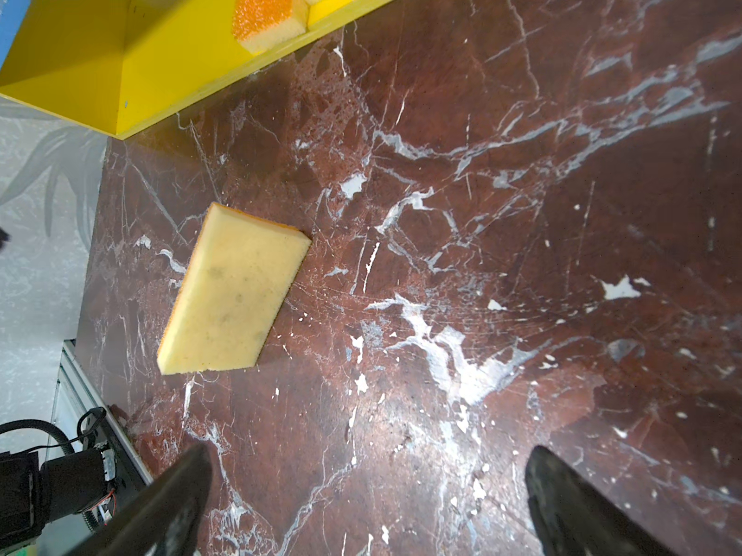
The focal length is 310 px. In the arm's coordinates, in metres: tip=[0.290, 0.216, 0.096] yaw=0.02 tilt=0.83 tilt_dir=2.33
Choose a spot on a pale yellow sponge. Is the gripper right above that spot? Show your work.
Pale yellow sponge: at (251, 251)
Going straight down, the gripper lands at: (459, 397)
Error right in the picture ≈ -0.123 m
Error up in the picture ≈ 0.081 m
Picture right, in the arm's axes = (cos(yaw), sin(yaw)) = (cos(0.02), sin(0.02)) = (1.000, 0.020)
Picture up, in the arm's axes = (-sin(yaw), cos(yaw)) = (-0.020, 1.000)
Move = error right × picture right + error up × picture up = -0.123 × (1.000, 0.020) + 0.081 × (-0.020, 1.000) = (-0.125, 0.079) m
Goal = tip + move = (0.290, 0.216) + (-0.125, 0.079) = (0.165, 0.295) m
Length of the move = √((-0.125)² + 0.079²) = 0.148 m
Lined up (within 0.02 m)? 0.148 ≥ 0.02, so no
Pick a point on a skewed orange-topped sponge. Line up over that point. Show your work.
Skewed orange-topped sponge: at (269, 22)
Going straight down, the gripper lands at: (459, 397)
Error right in the picture ≈ -0.120 m
Error up in the picture ≈ 0.244 m
Picture right, in the arm's axes = (cos(yaw), sin(yaw)) = (cos(0.02), sin(0.02)) = (1.000, 0.020)
Picture up, in the arm's axes = (-sin(yaw), cos(yaw)) = (-0.020, 1.000)
Move = error right × picture right + error up × picture up = -0.120 × (1.000, 0.020) + 0.244 × (-0.020, 1.000) = (-0.125, 0.242) m
Goal = tip + move = (0.290, 0.216) + (-0.125, 0.242) = (0.165, 0.458) m
Length of the move = √((-0.125)² + 0.242²) = 0.272 m
Lined up before the move (within 0.02 m)? 0.272 ≥ 0.02, so no
